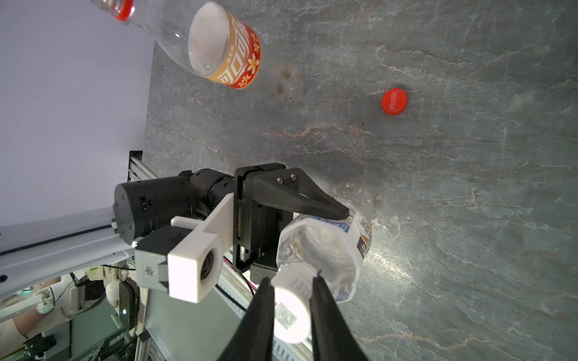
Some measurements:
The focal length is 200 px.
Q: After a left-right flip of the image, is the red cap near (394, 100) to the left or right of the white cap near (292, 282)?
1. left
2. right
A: 1
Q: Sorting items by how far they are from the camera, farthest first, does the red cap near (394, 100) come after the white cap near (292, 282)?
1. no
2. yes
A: 1
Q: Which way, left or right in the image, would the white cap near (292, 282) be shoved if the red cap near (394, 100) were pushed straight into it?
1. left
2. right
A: 1
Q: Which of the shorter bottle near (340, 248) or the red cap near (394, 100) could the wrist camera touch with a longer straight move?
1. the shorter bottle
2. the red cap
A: 2
